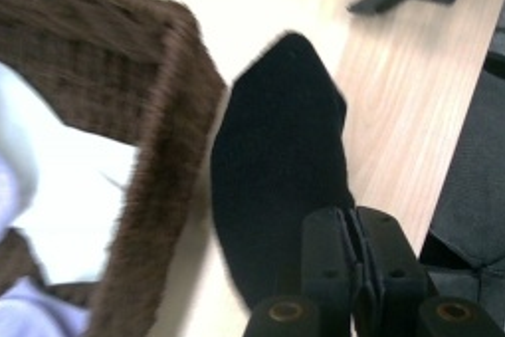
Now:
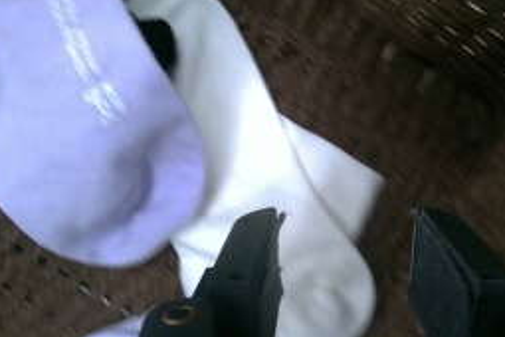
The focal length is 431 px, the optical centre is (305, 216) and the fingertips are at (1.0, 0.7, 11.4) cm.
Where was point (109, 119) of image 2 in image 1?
out of view
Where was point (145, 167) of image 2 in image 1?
out of view
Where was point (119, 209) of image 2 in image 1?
out of view
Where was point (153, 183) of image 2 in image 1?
out of view
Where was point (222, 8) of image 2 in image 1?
[7, 68]
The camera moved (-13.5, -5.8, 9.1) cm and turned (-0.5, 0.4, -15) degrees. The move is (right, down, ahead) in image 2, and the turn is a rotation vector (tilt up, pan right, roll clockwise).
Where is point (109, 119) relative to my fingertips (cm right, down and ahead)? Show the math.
Match in image 1: out of view, so can't triangulate
Depth by eye ~ 15.0 cm
Right of the camera = (x - centre x) * depth / focal length = (109 - 305) * 15.0 / 431 = -6.8 cm
Down from the camera = (y - centre y) * depth / focal length = (119 - 216) * 15.0 / 431 = -3.4 cm
From the fingertips = (right, down, depth) - fingertips = (-6.8, -3.4, 15.0) - (1.0, 0.7, 11.4) = (-7.8, -4.1, 3.6) cm
Would the fingertips close on that exact spot? no
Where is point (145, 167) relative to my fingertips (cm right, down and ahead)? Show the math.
Match in image 1: out of view, so can't triangulate
Depth by eye ~ 17.2 cm
Right of the camera = (x - centre x) * depth / focal length = (145 - 305) * 17.2 / 431 = -6.4 cm
Down from the camera = (y - centre y) * depth / focal length = (167 - 216) * 17.2 / 431 = -2.0 cm
From the fingertips = (right, down, depth) - fingertips = (-6.4, -2.0, 17.2) - (1.0, 0.7, 11.4) = (-7.4, -2.7, 5.8) cm
Would the fingertips close on that exact spot? no
